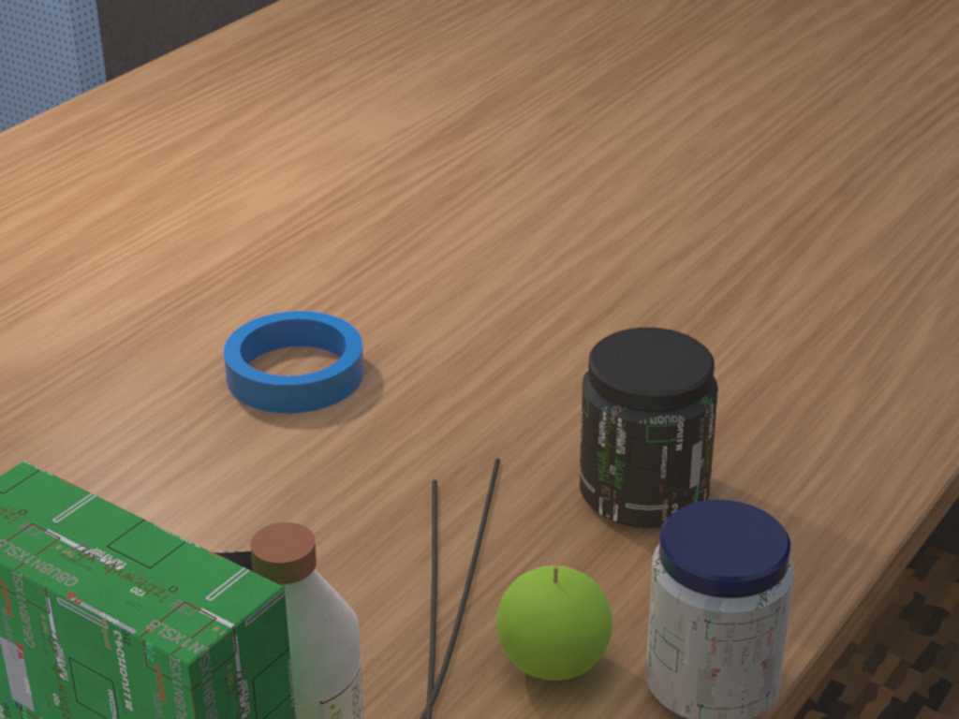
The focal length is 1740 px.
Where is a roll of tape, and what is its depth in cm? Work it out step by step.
Pixel: (293, 387)
Edge pixels: (225, 365), (362, 358)
Apparent size = √((362 − 225)² + (365 − 358)²) = 137 px
True size ≈ 9.7 cm
Distance = focal length × true size ÷ apparent size = 1740 × 9.7 ÷ 137 = 123.2 cm
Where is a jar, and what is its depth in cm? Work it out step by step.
Pixel: (718, 610)
Edge pixels: (650, 605), (788, 614)
Apparent size = √((788 − 650)² + (614 − 605)²) = 138 px
True size ≈ 7.3 cm
Distance = focal length × true size ÷ apparent size = 1740 × 7.3 ÷ 138 = 92.0 cm
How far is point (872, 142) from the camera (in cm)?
157.3
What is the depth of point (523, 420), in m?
1.206
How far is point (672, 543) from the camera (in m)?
0.923
